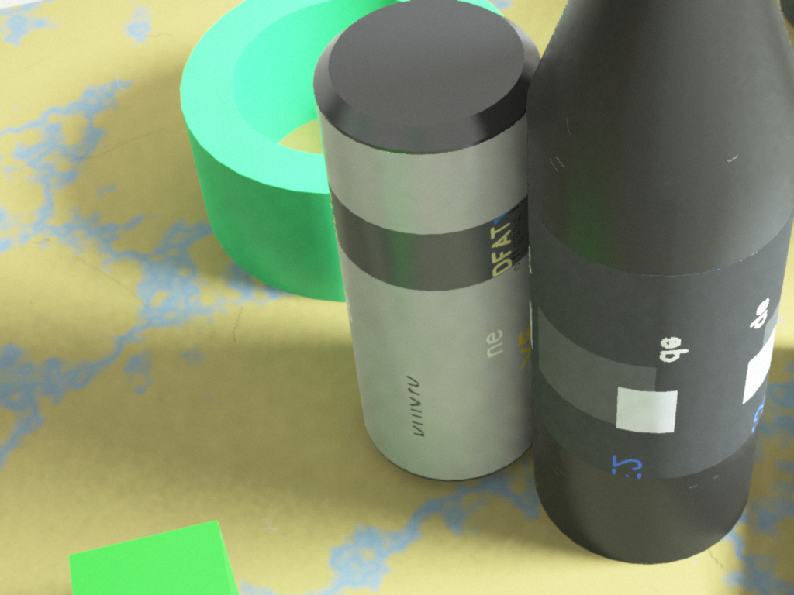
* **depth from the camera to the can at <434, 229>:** 359 millimeters
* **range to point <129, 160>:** 539 millimeters
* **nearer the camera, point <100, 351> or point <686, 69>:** point <686, 69>
